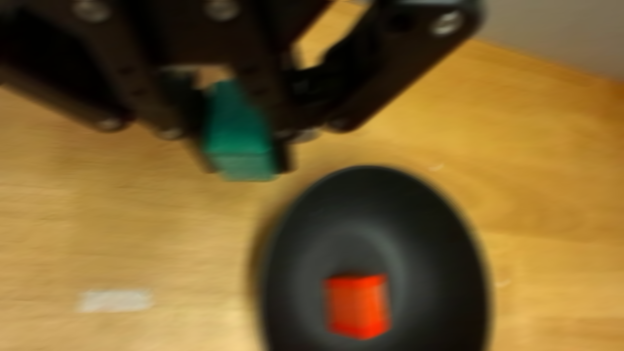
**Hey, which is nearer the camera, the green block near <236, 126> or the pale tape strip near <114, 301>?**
the green block

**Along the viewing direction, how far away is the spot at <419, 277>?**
approx. 295 mm

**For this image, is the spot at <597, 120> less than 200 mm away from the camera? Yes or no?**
no

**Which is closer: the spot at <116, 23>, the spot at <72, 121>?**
the spot at <116, 23>

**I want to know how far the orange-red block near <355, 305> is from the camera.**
approx. 254 mm

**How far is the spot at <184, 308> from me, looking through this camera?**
approx. 251 mm

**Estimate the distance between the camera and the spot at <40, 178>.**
approx. 242 mm

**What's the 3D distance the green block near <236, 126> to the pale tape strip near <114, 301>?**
approx. 175 mm

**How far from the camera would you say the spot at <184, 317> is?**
approx. 249 mm

